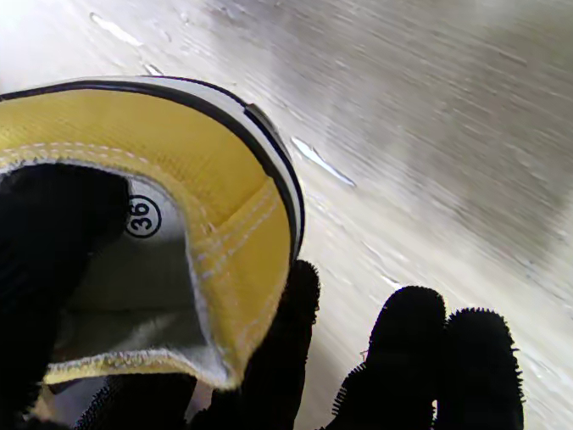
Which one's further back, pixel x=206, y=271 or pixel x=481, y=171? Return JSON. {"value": "pixel x=481, y=171"}
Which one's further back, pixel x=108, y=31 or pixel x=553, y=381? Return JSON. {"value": "pixel x=108, y=31"}
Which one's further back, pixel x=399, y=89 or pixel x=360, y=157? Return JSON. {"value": "pixel x=360, y=157"}
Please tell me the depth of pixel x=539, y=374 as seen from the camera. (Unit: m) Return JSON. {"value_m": 0.182}
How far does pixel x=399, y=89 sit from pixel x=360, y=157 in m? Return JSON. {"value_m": 0.036}
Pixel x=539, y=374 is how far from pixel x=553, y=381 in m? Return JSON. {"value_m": 0.004}
